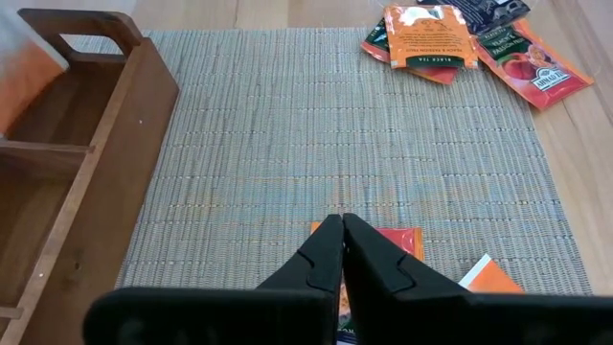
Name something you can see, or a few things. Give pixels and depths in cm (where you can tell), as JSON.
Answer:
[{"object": "orange sachet", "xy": [397, 239]}, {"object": "worktop", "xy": [584, 172], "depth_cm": 20.5}, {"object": "woven mat", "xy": [334, 125], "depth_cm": 22.4}]

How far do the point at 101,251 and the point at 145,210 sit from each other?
39 mm

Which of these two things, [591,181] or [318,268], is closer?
[318,268]

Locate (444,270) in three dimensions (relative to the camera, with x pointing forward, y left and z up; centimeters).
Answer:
(17.9, -7.9, -5.5)

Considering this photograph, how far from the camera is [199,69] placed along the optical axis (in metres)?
0.247

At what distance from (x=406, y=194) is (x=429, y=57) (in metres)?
0.111

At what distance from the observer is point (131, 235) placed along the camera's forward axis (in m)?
0.188

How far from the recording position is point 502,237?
187 mm

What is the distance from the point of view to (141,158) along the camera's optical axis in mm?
192

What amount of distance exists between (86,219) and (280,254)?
0.330 ft

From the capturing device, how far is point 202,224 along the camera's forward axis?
19.2 cm

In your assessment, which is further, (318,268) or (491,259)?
(491,259)

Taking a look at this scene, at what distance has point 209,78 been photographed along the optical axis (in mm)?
243

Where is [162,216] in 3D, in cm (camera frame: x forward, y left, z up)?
(19.4, 9.2, -2.6)

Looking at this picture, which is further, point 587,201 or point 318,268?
point 587,201

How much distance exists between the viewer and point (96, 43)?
21.3 centimetres

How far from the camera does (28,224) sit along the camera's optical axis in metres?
0.181

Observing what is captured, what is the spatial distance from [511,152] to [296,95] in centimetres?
15.8
